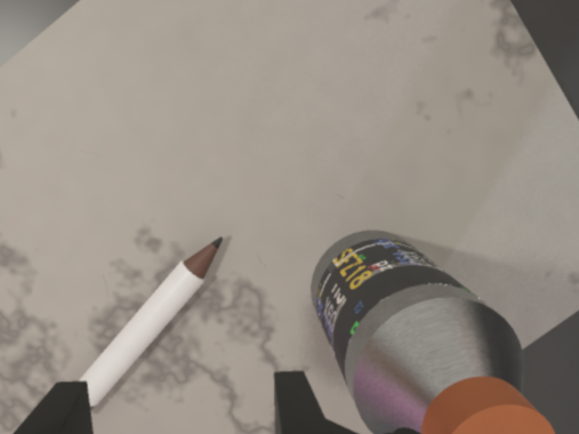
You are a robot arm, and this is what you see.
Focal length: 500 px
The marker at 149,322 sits 219 millimeters from the camera.
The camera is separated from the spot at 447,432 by 126 millimeters.
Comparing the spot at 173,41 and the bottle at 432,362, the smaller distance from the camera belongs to the bottle at 432,362.
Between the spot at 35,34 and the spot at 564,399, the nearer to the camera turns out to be the spot at 35,34.
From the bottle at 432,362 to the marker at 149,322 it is 127 millimeters.
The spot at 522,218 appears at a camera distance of 244 millimeters.
